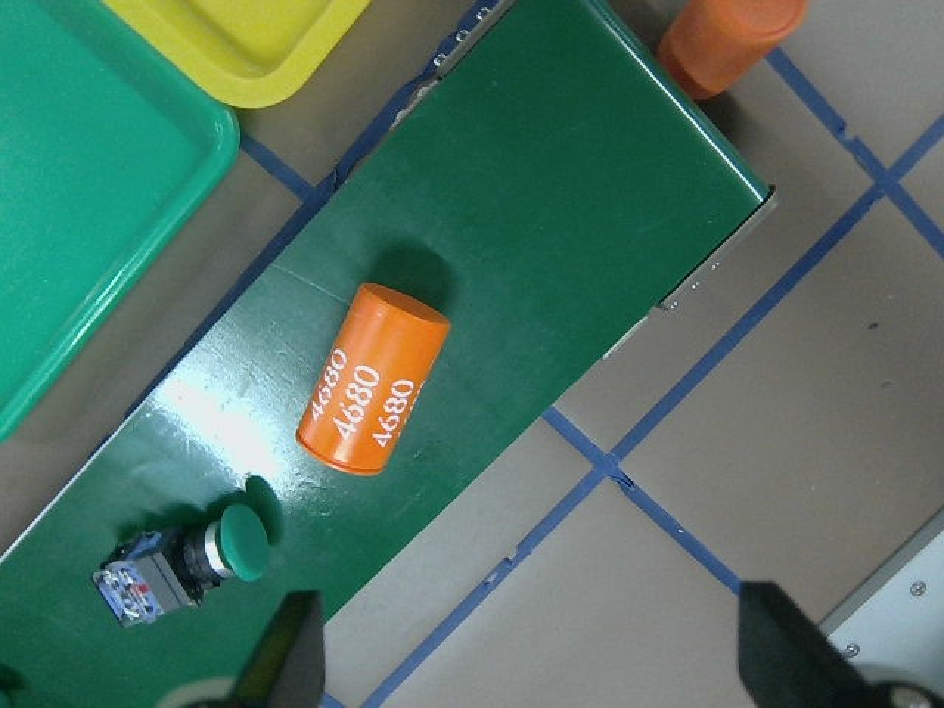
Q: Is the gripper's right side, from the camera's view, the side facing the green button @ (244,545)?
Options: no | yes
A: no
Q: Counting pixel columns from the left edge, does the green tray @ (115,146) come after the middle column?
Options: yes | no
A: no
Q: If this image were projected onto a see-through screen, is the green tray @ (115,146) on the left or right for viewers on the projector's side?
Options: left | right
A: left
